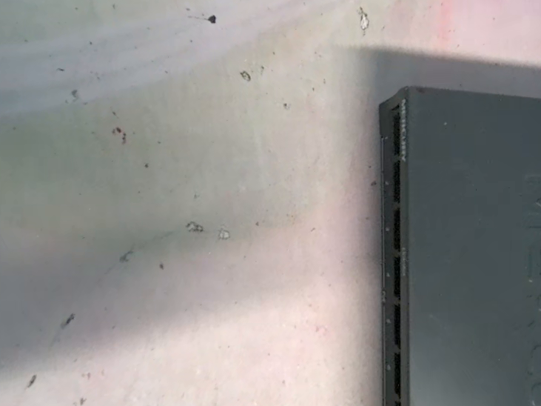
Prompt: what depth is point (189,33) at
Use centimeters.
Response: About 15.8cm

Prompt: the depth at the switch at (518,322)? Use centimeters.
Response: About 15.8cm

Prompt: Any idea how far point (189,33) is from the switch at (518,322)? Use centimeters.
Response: About 13.7cm

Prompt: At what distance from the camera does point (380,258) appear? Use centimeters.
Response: About 17.2cm

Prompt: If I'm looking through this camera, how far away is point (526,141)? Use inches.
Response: About 6.3in

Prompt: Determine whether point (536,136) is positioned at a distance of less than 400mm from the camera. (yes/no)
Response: Yes

